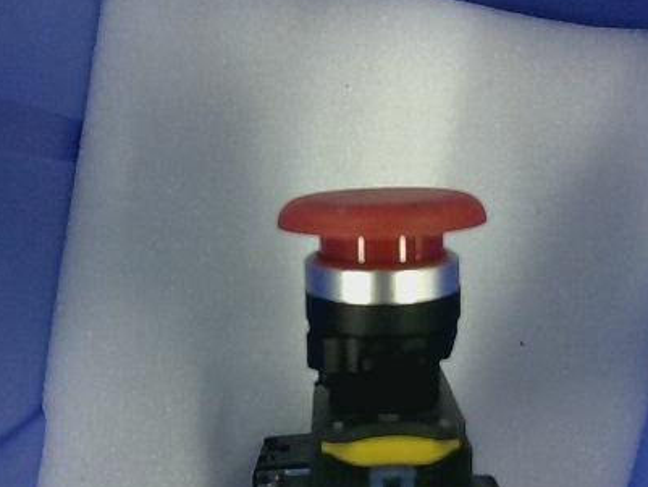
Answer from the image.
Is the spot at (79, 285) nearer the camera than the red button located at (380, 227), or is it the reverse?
red button located at (380, 227)

